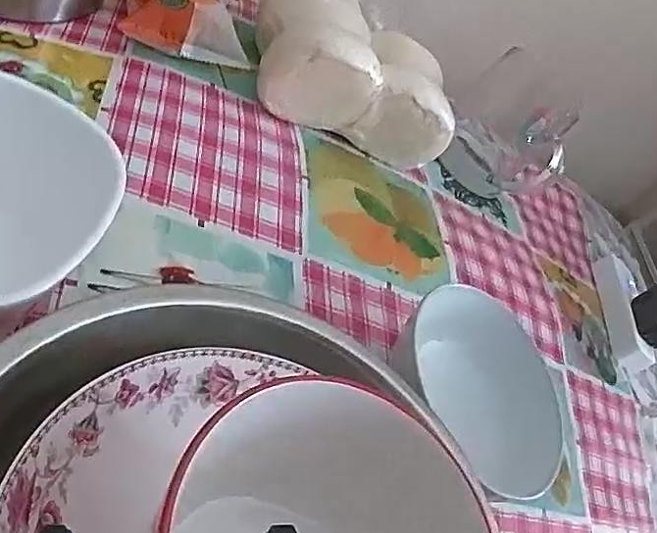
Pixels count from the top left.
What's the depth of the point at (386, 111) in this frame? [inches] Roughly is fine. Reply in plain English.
The estimated depth of the point at (386, 111) from the camera is 16 in.
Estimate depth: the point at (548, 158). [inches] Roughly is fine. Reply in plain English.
Looking through the camera, the point at (548, 158) is about 18 in away.
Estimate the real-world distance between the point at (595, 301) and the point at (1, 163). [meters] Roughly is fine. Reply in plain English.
The distance of the point at (595, 301) from the point at (1, 163) is about 0.53 m.
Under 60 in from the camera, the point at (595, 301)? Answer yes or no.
Yes
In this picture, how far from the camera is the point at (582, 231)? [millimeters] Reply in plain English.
Relative to the camera, the point at (582, 231) sits at a depth of 626 mm.
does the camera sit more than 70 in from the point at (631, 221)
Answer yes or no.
No
